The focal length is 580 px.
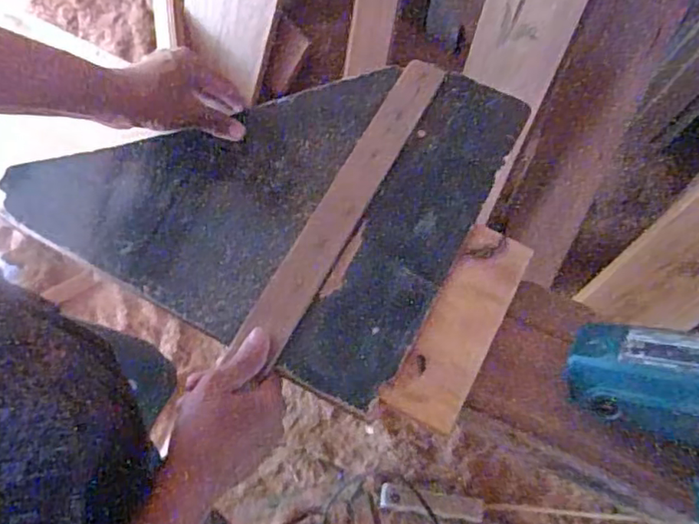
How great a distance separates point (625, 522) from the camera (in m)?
1.049

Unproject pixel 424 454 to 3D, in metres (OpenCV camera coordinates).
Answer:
(0.152, 0.392, 1.178)

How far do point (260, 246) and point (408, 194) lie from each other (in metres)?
0.150

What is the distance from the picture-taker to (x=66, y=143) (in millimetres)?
574

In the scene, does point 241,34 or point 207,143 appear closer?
point 207,143

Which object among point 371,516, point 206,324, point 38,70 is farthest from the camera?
point 371,516

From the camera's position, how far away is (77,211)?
21.70 inches

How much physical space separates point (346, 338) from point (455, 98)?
0.890 feet

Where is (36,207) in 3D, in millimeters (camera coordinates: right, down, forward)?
(-297, -51, 549)

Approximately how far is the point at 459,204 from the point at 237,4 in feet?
2.911

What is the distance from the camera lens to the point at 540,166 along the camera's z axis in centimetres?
109.4

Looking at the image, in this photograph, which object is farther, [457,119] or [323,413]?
[323,413]

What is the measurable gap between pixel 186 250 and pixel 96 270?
0.082 meters

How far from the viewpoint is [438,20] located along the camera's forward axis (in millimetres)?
1222

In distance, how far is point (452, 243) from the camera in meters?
0.539

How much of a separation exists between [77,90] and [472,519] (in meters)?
1.012

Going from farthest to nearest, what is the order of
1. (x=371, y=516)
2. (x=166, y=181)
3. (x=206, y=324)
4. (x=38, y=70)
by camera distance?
(x=371, y=516) > (x=166, y=181) > (x=206, y=324) > (x=38, y=70)

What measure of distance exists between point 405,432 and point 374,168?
777 mm

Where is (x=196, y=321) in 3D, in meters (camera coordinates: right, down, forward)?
(-0.135, 0.052, 0.511)

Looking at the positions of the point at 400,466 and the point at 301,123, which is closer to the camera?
the point at 301,123

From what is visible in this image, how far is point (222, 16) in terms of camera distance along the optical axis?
1.223 metres

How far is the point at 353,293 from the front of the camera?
1.715 ft

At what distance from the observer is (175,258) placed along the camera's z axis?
537mm
